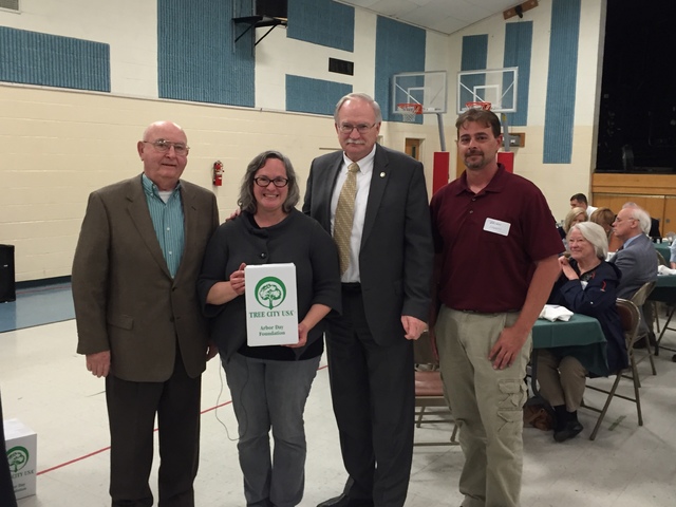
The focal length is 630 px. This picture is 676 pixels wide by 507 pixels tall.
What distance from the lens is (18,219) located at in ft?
23.9

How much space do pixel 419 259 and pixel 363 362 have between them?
49cm

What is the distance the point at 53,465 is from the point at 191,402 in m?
1.18

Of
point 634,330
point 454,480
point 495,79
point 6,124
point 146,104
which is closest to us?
point 454,480

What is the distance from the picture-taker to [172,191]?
7.59ft

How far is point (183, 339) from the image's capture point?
2271 millimetres

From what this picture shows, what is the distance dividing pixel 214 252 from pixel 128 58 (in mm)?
6805

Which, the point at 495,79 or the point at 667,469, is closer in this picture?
the point at 667,469

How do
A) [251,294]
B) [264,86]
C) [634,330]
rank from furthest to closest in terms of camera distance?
[264,86], [634,330], [251,294]

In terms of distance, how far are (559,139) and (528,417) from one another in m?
10.0

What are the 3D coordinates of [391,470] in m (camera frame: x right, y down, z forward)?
(0.21, 0.86, 2.48)

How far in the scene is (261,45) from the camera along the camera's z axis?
991 cm

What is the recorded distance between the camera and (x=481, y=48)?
44.5ft

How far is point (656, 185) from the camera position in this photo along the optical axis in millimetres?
11172

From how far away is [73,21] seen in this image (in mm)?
7504

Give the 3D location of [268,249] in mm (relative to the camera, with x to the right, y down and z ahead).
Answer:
(-246, -13, 2230)

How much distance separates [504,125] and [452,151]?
187cm

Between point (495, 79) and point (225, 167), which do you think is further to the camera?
point (495, 79)

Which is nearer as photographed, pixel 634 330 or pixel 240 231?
pixel 240 231

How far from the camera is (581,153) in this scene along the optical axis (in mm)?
12320

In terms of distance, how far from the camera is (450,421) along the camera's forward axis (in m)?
3.75

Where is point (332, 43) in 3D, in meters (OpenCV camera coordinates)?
(-0.10, -3.74, 11.18)

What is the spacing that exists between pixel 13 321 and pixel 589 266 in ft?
16.8
